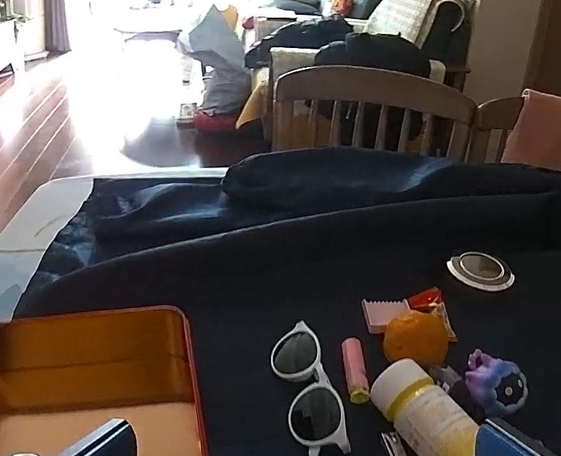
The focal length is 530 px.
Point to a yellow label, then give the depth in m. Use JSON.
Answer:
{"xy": [429, 428], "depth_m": 0.325}

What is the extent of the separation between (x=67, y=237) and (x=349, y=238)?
0.308 m

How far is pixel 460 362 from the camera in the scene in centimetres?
42.9

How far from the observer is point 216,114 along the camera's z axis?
2.642 meters

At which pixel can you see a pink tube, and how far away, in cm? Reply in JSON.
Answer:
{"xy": [354, 370], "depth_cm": 40.1}

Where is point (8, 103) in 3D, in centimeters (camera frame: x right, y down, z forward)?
(-193.9, -94.4, 338.3)

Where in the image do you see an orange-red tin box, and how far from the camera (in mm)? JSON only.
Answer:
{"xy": [65, 413], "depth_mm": 378}

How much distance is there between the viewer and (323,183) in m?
0.618

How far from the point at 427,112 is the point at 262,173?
0.651 m

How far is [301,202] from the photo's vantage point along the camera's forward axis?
0.601 metres

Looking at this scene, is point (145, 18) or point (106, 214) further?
point (145, 18)

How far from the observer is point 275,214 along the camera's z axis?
0.606 meters

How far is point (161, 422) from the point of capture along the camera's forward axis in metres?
0.371

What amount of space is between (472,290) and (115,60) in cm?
413.0

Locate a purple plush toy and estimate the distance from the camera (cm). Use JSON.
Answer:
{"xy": [499, 382], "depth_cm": 35.4}

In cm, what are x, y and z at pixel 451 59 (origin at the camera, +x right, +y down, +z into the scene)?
(72.3, -74.3, 212.6)

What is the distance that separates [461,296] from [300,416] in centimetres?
22.4

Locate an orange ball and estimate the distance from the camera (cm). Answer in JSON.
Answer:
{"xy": [415, 338], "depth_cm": 39.4}

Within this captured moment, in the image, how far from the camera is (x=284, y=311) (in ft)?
1.554

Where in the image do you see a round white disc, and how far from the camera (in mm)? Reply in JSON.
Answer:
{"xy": [480, 271], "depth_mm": 515}

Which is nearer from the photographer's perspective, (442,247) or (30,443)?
(30,443)

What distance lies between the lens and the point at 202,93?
8.904ft
